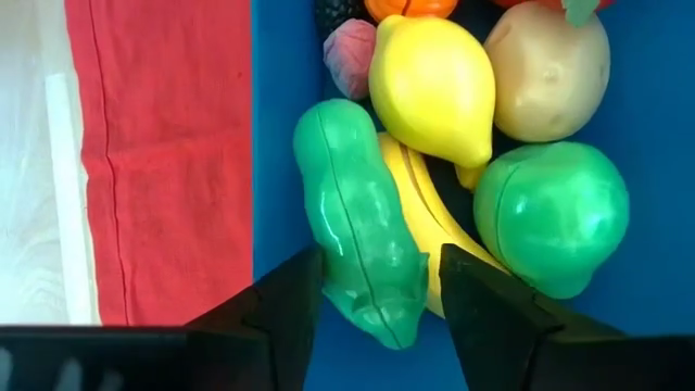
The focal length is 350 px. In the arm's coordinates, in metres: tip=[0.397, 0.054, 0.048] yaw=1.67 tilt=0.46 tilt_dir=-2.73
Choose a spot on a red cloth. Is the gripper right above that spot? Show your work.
Red cloth: at (163, 49)
Spot straight below the gripper: (383, 260)
Error right in the picture ≈ -0.113 m
Error up in the picture ≈ 0.103 m
Picture right, in the arm's axes = (cos(yaw), sin(yaw)) = (cos(1.67), sin(1.67)) = (-0.099, 0.995)
Picture up, in the arm's axes = (-sin(yaw), cos(yaw)) = (-0.995, -0.099)
Move = error right * picture right + error up * picture up = -0.113 * (-0.099, 0.995) + 0.103 * (-0.995, -0.099) = (-0.091, -0.123) m
Goal = tip + move = (0.397, 0.054) + (-0.091, -0.123) = (0.306, -0.069) m
Distance to move = sqrt((-0.091)^2 + (-0.123)^2) = 0.153 m
Lined up (within 0.02 m)? 0.153 >= 0.02, so no
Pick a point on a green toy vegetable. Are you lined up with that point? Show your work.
Green toy vegetable: at (375, 286)
Spot straight below the gripper: (383, 260)
Error right in the picture ≈ -0.002 m
Error up in the picture ≈ -0.007 m
Picture right, in the arm's axes = (cos(yaw), sin(yaw)) = (cos(1.67), sin(1.67)) = (-0.099, 0.995)
Picture up, in the arm's axes = (-sin(yaw), cos(yaw)) = (-0.995, -0.099)
Move = error right * picture right + error up * picture up = -0.002 * (-0.099, 0.995) + (-0.007) * (-0.995, -0.099) = (0.007, -0.001) m
Goal = tip + move = (0.397, 0.054) + (0.007, -0.001) = (0.404, 0.053) m
Distance to move = sqrt(0.007^2 + (-0.001)^2) = 0.007 m
Lined up (within 0.02 m)? 0.007 < 0.02, so yes
